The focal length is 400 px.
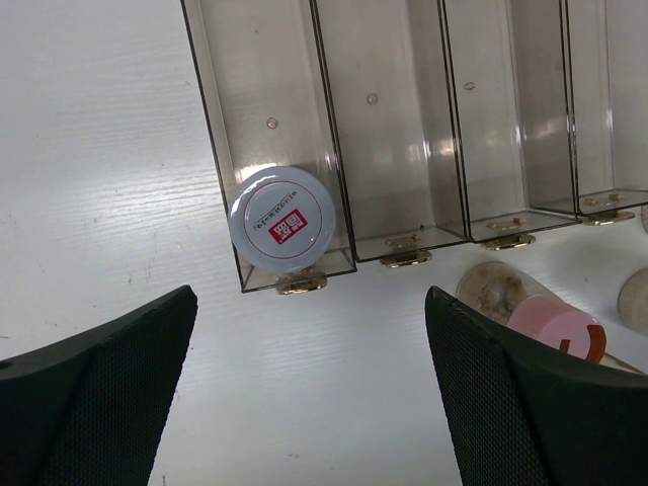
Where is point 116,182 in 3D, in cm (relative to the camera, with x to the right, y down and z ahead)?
(-16.1, -5.0, 30.6)

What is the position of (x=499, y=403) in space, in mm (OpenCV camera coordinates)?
(37, 33, 83)

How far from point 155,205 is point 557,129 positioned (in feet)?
1.09

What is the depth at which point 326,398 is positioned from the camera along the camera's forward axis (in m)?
0.35

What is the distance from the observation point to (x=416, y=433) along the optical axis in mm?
364

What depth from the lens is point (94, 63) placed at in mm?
291

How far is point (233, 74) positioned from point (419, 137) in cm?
15.2

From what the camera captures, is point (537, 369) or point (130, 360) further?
point (130, 360)

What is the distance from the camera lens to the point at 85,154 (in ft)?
0.99

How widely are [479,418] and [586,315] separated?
0.19m

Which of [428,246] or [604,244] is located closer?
[428,246]

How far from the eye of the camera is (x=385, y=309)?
13.43 inches

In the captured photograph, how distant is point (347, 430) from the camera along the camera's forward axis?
0.36 metres

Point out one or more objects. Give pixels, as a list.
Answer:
- clear tray (405, 122)

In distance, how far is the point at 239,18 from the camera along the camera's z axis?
0.29m

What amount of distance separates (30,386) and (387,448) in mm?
356

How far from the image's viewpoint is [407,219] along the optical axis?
0.33 metres
